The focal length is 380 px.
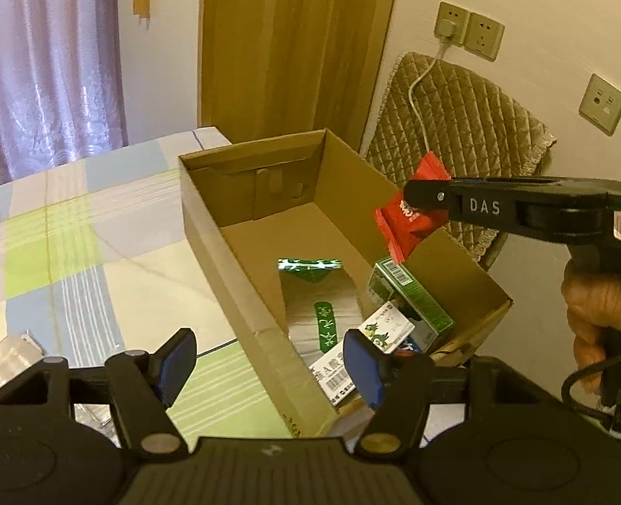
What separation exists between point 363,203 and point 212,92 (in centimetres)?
40.5

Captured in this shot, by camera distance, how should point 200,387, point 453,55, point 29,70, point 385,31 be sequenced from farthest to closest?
point 29,70
point 385,31
point 453,55
point 200,387

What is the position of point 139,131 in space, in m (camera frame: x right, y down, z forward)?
(-0.590, -0.424, 1.165)

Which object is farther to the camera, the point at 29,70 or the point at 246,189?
the point at 29,70

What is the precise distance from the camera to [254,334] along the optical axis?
12.91 inches

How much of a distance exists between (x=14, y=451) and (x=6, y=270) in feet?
1.623

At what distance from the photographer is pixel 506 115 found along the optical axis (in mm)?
634

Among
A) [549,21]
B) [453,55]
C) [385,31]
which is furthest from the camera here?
[385,31]

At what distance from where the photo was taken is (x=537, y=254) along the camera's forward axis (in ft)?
2.410

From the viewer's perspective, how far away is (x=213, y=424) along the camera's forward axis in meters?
0.325

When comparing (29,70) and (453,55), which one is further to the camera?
(29,70)

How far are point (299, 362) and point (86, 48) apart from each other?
4.579ft

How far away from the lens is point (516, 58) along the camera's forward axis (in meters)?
0.612

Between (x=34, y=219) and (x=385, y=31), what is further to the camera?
(x=385, y=31)

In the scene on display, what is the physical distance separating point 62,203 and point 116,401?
55.6 centimetres

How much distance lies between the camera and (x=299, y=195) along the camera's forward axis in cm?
55.5

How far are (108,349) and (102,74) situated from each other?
4.132 feet

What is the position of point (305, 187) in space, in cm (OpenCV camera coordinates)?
(-0.7, -9.6, 55.1)

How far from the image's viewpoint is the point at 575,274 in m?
0.152

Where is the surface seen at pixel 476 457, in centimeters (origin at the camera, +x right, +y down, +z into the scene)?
(3.0, 3.6, 5.5)

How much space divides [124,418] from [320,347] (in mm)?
287

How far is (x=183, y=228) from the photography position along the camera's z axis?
1.594 ft

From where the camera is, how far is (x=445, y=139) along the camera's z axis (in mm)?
763
